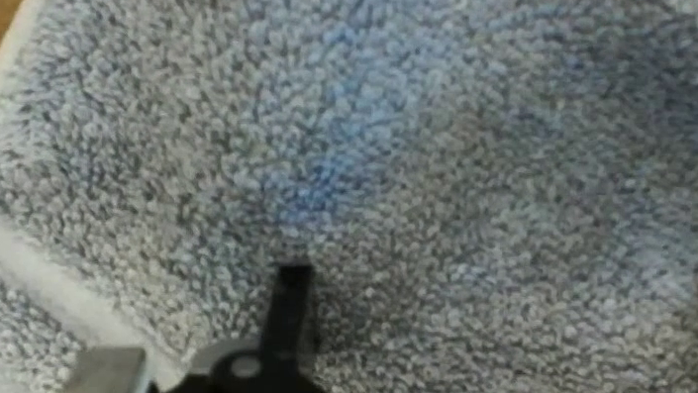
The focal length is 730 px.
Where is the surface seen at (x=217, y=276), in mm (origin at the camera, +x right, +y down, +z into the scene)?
(-29, 18, 164)

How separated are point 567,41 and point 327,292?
74mm

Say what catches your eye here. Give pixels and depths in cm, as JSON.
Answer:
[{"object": "towel", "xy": [411, 102], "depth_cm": 14.9}]

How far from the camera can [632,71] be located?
0.471 ft

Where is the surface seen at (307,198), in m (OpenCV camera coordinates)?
(-0.009, 0.000, 0.157)

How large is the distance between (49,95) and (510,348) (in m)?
0.114

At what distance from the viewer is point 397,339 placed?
0.166 m

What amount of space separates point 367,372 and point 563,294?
0.049 metres

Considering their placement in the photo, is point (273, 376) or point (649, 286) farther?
point (649, 286)

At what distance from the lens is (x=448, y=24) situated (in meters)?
0.144

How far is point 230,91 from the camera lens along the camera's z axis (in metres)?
0.151

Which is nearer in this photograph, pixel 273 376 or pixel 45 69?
pixel 273 376

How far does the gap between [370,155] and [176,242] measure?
0.047m

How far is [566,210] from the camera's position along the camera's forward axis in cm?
15.5

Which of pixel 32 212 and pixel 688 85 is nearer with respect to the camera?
pixel 688 85

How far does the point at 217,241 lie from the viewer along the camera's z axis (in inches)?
6.35

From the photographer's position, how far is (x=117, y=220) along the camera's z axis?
0.533ft

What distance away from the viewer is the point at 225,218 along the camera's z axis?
159 mm
